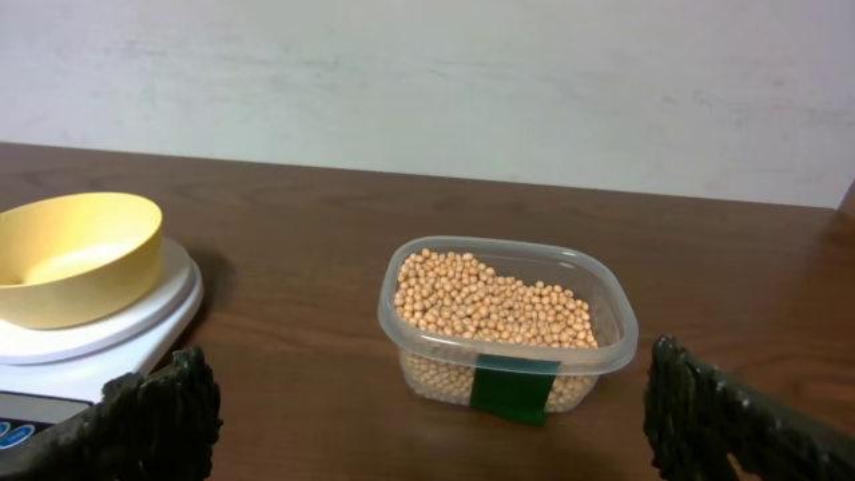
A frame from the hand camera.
If the robot turned its wrist camera as little as possible so that the scale at (60, 362) ended up dead centre, would it turn right or left? left
If this image were displayed mirrored, would the part of the scale at (60, 362) show up on the right or left half? right
